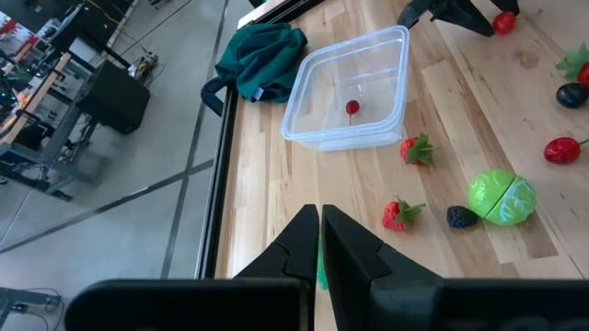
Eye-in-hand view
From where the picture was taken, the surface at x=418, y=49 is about 18 in away.
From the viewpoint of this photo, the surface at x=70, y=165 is 125 in away.
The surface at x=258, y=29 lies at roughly 27 in from the camera.
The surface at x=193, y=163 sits 92 in from the camera.
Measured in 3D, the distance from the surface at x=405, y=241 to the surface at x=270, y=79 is 15 in.
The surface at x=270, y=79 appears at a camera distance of 22 in.
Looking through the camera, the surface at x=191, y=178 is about 89 in away.
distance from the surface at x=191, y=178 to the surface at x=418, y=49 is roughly 82 in
